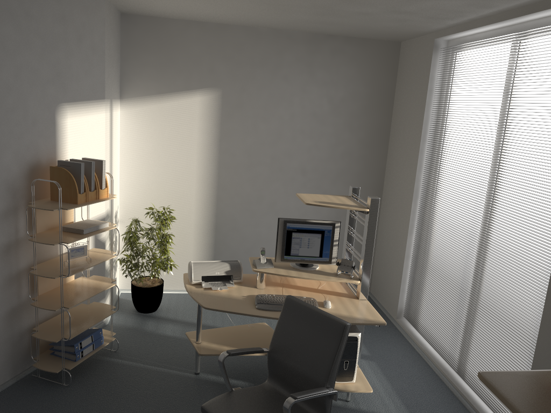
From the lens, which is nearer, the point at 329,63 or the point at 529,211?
the point at 529,211

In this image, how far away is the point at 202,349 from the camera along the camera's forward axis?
3.75 meters

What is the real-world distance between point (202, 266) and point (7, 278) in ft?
4.64

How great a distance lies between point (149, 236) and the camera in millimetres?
4962

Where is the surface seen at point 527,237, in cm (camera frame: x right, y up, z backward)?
(172, -21, -325)

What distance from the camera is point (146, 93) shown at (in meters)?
5.00

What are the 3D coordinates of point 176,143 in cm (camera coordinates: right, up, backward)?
(-107, 68, -517)

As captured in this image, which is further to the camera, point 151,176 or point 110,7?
point 151,176

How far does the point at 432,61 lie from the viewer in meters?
4.58

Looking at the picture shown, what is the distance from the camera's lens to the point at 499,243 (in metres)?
3.54

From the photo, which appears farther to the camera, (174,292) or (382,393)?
(174,292)

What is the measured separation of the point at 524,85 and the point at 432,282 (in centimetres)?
198

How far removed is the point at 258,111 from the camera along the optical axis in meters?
5.22

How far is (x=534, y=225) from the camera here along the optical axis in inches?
126

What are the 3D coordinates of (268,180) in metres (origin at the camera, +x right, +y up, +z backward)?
(-0.08, 0.30, -5.41)

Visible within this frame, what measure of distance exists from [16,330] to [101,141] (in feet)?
5.56

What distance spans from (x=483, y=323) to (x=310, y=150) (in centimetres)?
260

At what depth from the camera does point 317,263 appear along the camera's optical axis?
397 cm

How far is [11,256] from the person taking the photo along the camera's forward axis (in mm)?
3464

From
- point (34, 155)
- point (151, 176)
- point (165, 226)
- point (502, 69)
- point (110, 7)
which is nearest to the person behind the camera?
point (34, 155)

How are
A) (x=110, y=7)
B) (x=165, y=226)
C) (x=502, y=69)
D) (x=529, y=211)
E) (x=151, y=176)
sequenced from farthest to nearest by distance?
(x=151, y=176) > (x=165, y=226) > (x=110, y=7) > (x=502, y=69) > (x=529, y=211)

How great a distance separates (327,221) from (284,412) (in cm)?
181

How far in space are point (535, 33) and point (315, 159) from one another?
257 centimetres
